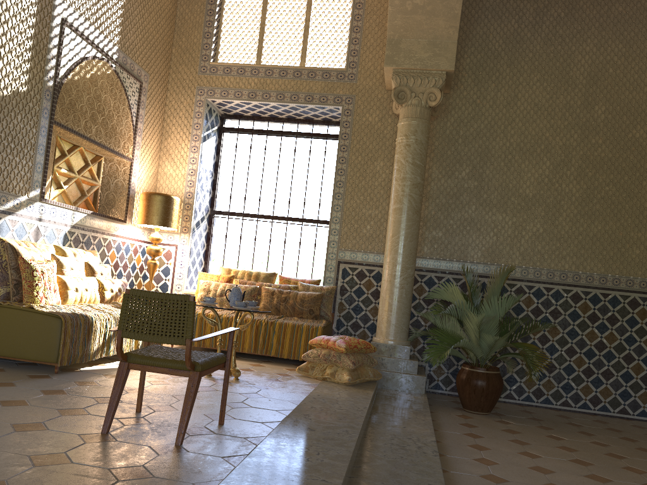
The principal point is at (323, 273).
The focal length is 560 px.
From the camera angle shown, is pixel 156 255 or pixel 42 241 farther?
pixel 156 255

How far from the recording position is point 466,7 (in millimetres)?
10718

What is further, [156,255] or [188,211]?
[188,211]

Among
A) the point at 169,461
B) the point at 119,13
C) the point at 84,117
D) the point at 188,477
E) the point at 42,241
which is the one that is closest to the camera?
the point at 188,477

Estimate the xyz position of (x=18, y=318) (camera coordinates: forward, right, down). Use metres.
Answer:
(6.75, -3.69, 0.54)

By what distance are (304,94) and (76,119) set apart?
4.41 meters

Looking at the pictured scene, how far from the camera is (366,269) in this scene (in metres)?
10.8

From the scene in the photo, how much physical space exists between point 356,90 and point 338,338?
5.21 m

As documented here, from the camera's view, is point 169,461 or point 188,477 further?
point 169,461

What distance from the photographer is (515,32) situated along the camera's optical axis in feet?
34.7

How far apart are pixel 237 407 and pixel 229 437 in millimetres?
1157

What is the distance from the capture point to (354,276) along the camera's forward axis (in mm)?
10828

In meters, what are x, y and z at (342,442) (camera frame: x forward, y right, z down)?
(5.12, 0.18, 1.55)

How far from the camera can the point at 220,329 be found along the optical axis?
777 centimetres

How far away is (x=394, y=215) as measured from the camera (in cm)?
990

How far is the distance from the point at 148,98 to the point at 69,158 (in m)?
2.50

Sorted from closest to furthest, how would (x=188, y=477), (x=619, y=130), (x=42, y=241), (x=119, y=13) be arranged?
(x=188, y=477) → (x=42, y=241) → (x=119, y=13) → (x=619, y=130)

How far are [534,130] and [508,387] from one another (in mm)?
4806

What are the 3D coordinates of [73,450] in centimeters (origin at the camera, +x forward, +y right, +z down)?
(409, -183, 129)

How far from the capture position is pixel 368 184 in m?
10.9

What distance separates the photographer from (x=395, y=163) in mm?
10039

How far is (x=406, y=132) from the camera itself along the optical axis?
989 cm

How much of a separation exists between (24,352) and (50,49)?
4.27 m
